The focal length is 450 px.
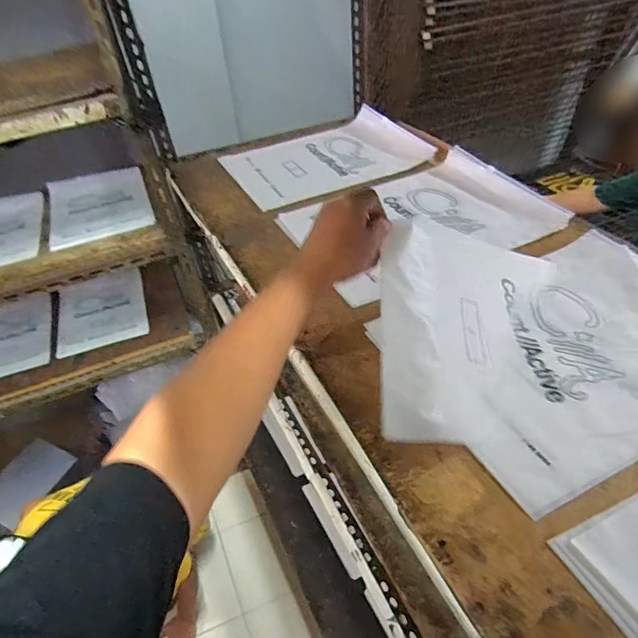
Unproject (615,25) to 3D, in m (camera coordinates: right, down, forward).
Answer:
(1.214, -1.179, 2.095)

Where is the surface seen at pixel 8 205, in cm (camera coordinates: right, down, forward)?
(-102.1, -35.7, 148.9)

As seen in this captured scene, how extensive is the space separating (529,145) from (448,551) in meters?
2.531

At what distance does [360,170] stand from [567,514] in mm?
747

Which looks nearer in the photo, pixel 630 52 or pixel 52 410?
pixel 52 410

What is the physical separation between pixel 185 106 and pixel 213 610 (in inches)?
58.21

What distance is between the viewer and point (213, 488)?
350 mm

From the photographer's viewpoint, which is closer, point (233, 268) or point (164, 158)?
point (233, 268)

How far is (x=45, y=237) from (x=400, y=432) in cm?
122.9

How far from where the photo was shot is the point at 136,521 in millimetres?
259

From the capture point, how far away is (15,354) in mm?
1386

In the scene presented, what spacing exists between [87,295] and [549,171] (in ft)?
7.574

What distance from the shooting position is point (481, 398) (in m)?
0.443

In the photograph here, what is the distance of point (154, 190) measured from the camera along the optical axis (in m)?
1.153

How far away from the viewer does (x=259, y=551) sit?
148.8 cm

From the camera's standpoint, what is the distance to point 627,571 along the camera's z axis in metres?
0.324

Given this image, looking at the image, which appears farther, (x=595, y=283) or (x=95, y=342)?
(x=95, y=342)

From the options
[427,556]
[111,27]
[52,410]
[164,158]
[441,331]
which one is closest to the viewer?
[427,556]

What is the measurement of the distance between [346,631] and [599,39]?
2.481 metres

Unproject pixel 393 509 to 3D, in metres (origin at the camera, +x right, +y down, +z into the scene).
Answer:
(0.064, 0.168, 0.372)

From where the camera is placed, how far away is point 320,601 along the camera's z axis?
96.6cm

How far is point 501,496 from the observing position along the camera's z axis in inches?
14.84

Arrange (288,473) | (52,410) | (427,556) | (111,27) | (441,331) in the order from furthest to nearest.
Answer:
(52,410)
(288,473)
(111,27)
(441,331)
(427,556)
